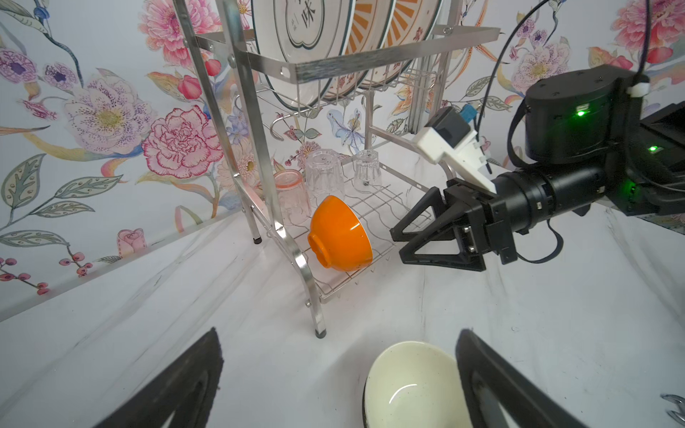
Question: Which way, closer to the camera or farther from it, must the orange bowl near (339, 239) be carried to arrive at the dish rack near (419, 51)?
Answer: closer

Question: In the image, should the dish rack near (419, 51) move up or down to reach the orange bowl near (339, 239)?
Answer: down

Question: Hey, can you tell me whether the gripper is to the left of the dish rack near (419, 51)?
Answer: yes

